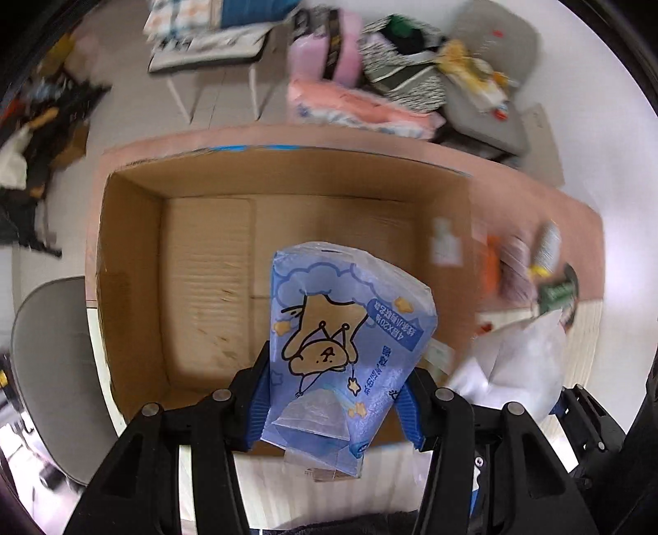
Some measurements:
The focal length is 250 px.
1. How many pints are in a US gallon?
8 pints
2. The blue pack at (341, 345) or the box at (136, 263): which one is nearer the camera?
blue pack
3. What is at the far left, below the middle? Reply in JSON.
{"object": "grey chair"}
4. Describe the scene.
Two black gripper arms hold a soft printed pack above an open cardboard box on a table. Assorted small items and a white plastic bag sit to the right of the box. Grey chairs stand around the table, and one at the top is piled with colourful packs.
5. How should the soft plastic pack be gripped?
Gently, without squeezing hard.
